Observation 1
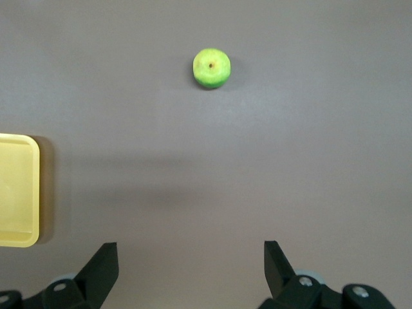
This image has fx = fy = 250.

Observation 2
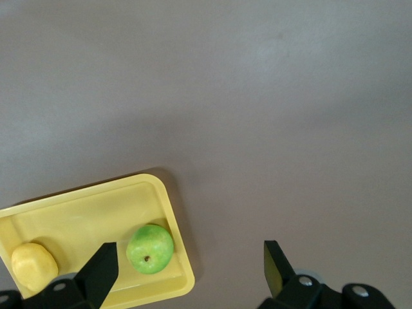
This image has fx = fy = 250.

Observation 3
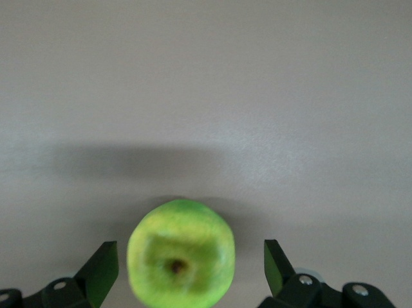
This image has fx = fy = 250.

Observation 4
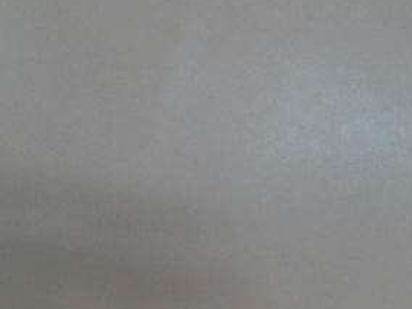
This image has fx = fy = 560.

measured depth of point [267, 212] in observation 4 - 0.602 meters
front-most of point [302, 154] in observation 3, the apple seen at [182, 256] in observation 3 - the apple seen at [182, 256] in observation 3
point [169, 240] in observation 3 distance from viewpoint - 0.167 meters
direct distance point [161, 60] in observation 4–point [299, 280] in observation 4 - 0.279 meters
